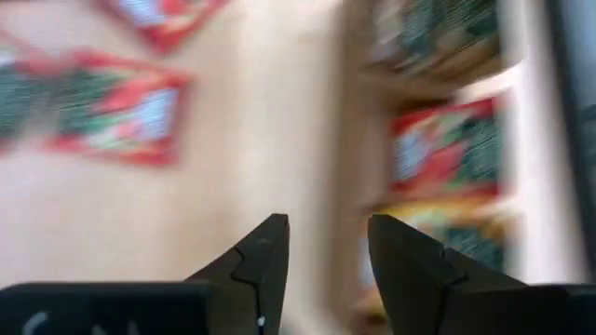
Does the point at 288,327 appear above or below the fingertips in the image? Below.
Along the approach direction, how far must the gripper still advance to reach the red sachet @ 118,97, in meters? 0.094 m.
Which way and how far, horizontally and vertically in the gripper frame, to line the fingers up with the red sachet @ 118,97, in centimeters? Left 12.4 cm; up 3.2 cm.
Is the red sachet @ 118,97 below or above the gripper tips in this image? Above.
